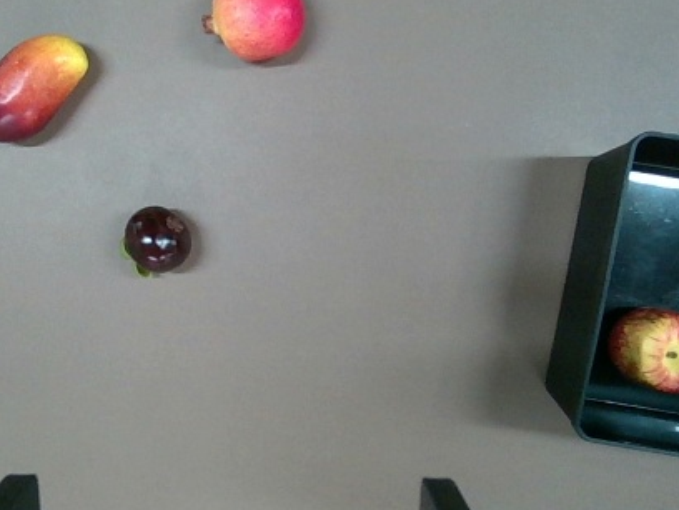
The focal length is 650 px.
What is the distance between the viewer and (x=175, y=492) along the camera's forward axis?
624mm

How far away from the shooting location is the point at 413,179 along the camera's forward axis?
607 millimetres

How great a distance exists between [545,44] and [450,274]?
222 mm

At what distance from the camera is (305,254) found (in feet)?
2.001

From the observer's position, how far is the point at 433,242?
0.612m

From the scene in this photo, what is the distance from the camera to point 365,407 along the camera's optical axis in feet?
2.040

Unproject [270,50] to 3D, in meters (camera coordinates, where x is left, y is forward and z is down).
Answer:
(0.060, 0.551, -0.174)

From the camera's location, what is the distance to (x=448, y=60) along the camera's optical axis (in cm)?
60.0

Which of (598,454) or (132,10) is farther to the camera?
(598,454)

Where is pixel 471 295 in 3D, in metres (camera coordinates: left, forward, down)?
(-0.121, 0.616, 0.038)

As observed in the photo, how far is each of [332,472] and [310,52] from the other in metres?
0.399

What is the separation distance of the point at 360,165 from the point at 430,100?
8.6cm

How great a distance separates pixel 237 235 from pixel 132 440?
230 mm

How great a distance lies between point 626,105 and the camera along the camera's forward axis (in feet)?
1.990

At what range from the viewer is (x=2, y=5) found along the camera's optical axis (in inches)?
23.13

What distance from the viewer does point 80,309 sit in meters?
0.609

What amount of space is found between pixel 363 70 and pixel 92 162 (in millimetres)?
270

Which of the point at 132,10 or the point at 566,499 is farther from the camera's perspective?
the point at 566,499

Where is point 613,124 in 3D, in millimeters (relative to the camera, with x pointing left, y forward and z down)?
(-244, 608, -117)

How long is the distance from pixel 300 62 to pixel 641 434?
0.460 m
